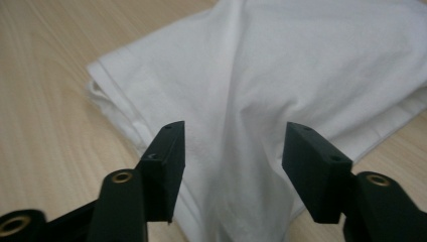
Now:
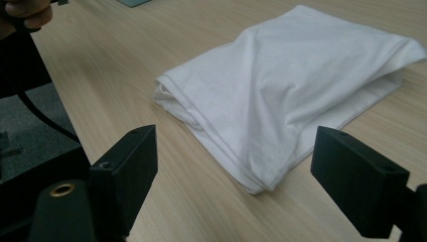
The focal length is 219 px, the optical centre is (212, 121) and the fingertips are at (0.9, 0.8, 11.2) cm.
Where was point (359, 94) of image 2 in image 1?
[387, 111]
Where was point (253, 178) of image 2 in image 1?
out of view
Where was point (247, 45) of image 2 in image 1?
[230, 20]
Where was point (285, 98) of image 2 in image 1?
[281, 119]
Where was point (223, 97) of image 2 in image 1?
[186, 106]
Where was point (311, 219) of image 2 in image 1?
out of view
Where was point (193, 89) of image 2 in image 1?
[142, 90]
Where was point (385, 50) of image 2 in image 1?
out of view
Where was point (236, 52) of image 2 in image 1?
[212, 31]
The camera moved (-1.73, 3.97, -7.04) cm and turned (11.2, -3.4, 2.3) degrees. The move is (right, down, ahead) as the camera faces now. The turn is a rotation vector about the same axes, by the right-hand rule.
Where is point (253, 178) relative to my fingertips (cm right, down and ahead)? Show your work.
Match in image 1: out of view, so can't triangulate
Depth ≈ 15.6 cm
Right of the camera = (x - centre x) * depth / focal length = (253 - 212) * 15.6 / 219 = 2.9 cm
Down from the camera = (y - centre y) * depth / focal length = (178 - 121) * 15.6 / 219 = 4.1 cm
From the fingertips = (right, down, depth) - fingertips = (2.9, 4.1, 15.6) - (0.9, 0.8, 11.2) = (2.0, 3.3, 4.4) cm
If I closed now, would that point be between the fingertips? no
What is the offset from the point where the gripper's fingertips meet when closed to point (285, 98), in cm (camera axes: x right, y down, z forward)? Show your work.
Match in image 1: (281, 119)
Lens distortion: small
Without the rotation = (281, 119) rotated by (-11.2, 3.4, -2.3) degrees = (298, 160)
Shift in y = 160 - 98 = 62 px
Pixels from centre = 160 - 121 = 39 px
Depth = (focal length * move down - pixels from centre * move ahead) / shift = (219 * 3.97 - 39 * (-7.04)) / 62 = (869.43 - (-274.56)) / 62 = 1143.99 / 62 = 18.5 cm
Right of the camera = (x - centre x) * depth / focal length = (285 - 212) * 18.5 / 219 = 6.2 cm
Down from the camera = (y - centre y) * depth / focal length = (98 - 121) * 18.5 / 219 = -1.9 cm
From the fingertips = (right, down, depth) - fingertips = (6.2, -1.9, 18.5) - (0.9, 0.8, 11.2) = (5.3, -2.7, 7.3) cm
If I closed now, would that point be between the fingertips? no
